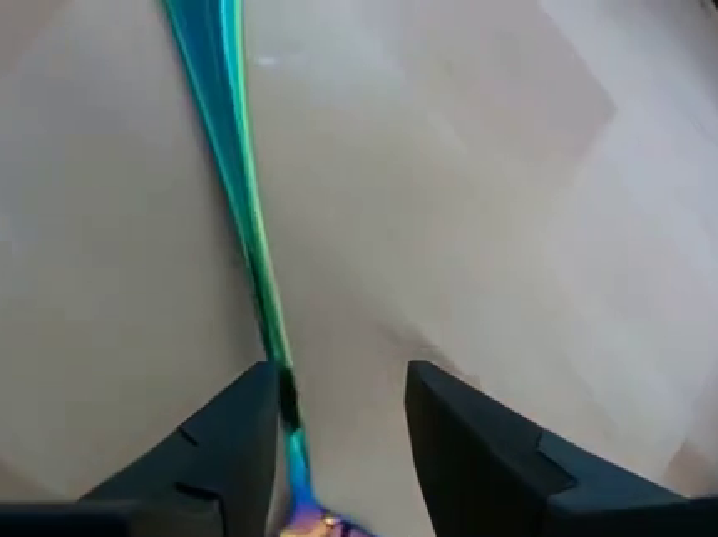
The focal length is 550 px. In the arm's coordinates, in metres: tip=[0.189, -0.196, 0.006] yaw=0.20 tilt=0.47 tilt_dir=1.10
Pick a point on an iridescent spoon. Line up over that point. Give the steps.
Iridescent spoon: at (258, 291)
Going straight down, the gripper lands at: (323, 378)
Gap right in the image: about -0.016 m
Gap up in the image: about 0.021 m
Image right, in the arm's axes = (cos(yaw), sin(yaw)) = (cos(0.20), sin(0.20)) = (0.980, 0.199)
Image up, in the arm's axes = (-sin(yaw), cos(yaw)) = (-0.199, 0.980)
Move = gap right * image right + gap up * image up = -0.016 * (0.980, 0.199) + 0.021 * (-0.199, 0.980) = (-0.020, 0.017) m
New position = tip + move = (0.189, -0.196) + (-0.020, 0.017) = (0.169, -0.179) m
Length of the move = sqrt((-0.020)^2 + 0.017^2) = 0.026 m
Already lined up (within 0.02 m)? 0.026 >= 0.02, so no
